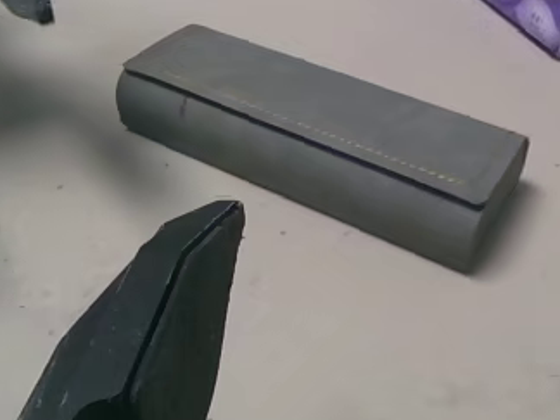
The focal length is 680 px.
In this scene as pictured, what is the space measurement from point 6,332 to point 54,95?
127 millimetres

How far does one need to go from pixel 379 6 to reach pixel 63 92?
0.587 feet

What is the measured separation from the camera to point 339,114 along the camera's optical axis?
0.242 meters

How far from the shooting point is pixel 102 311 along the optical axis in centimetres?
9.2

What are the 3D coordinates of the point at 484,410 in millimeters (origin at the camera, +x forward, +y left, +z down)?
(181, -55, 54)

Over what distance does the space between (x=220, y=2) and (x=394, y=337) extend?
0.783 ft

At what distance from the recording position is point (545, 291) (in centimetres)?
21.4

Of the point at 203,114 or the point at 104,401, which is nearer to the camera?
the point at 104,401

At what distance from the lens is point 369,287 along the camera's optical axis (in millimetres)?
215

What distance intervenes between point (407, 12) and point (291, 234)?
19.3 cm

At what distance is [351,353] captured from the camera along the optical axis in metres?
0.195

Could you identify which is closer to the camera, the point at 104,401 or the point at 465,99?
the point at 104,401

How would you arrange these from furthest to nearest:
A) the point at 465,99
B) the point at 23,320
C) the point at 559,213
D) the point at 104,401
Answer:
the point at 465,99
the point at 559,213
the point at 23,320
the point at 104,401

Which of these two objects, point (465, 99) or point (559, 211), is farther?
point (465, 99)

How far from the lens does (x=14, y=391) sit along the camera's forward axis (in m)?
0.186

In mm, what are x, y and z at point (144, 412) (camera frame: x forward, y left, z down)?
(83, 16, 23)

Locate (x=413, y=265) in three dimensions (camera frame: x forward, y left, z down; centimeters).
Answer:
(22.2, -4.4, 1.8)

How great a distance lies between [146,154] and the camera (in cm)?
26.6

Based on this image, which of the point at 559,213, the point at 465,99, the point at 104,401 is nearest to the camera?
the point at 104,401

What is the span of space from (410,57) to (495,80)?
43mm

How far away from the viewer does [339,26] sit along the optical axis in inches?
13.95

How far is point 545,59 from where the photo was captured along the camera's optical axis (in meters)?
0.333
